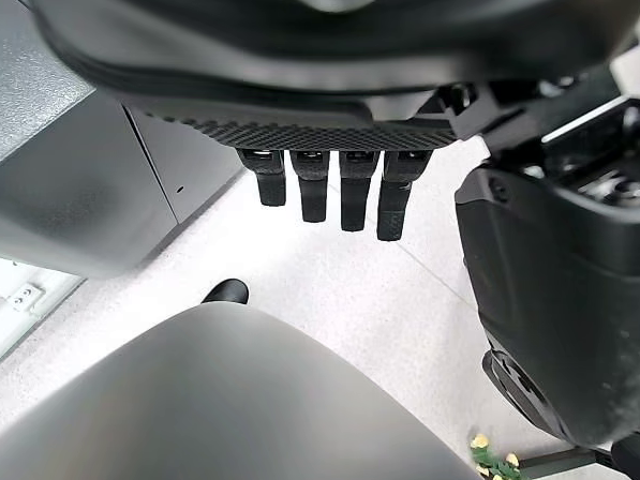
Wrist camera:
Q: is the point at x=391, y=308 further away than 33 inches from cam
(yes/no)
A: No
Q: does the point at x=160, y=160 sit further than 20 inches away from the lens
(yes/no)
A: No
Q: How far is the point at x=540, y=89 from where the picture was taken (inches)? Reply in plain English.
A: The depth of the point at x=540, y=89 is 2.1 inches.
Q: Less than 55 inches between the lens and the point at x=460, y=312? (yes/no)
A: Yes
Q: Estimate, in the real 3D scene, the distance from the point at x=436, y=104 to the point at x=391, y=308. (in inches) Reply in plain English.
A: Measured point to point, the point at x=436, y=104 and the point at x=391, y=308 are 23.9 inches apart.
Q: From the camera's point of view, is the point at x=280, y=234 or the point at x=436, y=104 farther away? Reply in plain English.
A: Looking at the point at x=436, y=104 and the point at x=280, y=234, the one further back is the point at x=280, y=234.
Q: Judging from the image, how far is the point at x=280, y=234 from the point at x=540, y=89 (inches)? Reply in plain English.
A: The distance from the point at x=280, y=234 to the point at x=540, y=89 is 22.2 inches.
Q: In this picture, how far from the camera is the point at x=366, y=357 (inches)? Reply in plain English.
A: In this image, the depth of the point at x=366, y=357 is roughly 23.7 inches.
